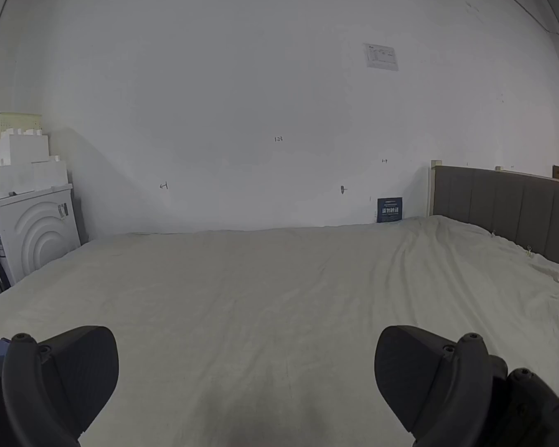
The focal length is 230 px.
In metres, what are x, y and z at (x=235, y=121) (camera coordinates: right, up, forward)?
(-0.220, 0.533, 1.133)

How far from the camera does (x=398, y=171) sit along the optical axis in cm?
127.8

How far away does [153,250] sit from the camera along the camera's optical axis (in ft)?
2.903

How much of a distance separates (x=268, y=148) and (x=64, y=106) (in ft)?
4.612

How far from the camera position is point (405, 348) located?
7.1 cm

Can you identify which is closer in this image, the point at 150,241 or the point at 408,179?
the point at 150,241

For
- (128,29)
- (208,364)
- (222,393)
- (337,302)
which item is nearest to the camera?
(222,393)

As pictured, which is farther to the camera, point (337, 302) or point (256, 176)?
point (256, 176)

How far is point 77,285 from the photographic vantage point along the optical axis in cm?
55.1

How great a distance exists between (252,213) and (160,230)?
54.4cm

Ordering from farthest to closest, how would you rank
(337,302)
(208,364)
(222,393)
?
1. (337,302)
2. (208,364)
3. (222,393)

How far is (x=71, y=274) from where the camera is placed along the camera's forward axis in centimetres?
62.0

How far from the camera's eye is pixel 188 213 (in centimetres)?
121.6

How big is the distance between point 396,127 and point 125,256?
1555 mm

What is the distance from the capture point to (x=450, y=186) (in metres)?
1.063

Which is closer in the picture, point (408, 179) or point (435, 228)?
point (435, 228)

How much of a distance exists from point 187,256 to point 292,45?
121.4 centimetres

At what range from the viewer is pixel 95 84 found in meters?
0.962

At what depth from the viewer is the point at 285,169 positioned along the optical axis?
1.216 meters

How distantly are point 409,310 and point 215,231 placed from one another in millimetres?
947

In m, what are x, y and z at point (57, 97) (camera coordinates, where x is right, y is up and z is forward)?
(-1.461, 0.869, 0.929)

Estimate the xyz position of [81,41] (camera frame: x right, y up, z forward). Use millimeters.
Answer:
(-1278, 1253, 848)

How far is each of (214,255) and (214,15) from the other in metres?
1.327
